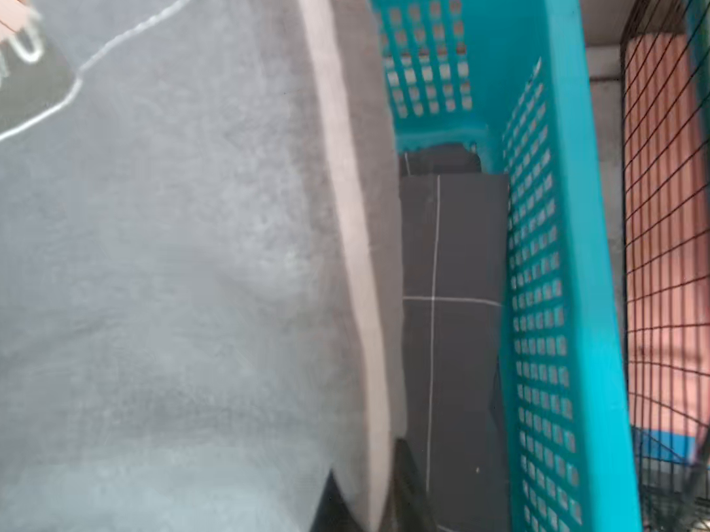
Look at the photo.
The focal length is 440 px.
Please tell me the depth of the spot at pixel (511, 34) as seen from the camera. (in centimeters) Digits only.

19.6

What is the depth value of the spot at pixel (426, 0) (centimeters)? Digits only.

19.6

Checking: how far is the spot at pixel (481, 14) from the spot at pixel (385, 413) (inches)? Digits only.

7.3

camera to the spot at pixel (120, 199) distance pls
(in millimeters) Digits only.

113

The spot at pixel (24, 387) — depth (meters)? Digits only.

0.129

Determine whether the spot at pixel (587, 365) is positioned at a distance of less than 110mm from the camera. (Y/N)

N.

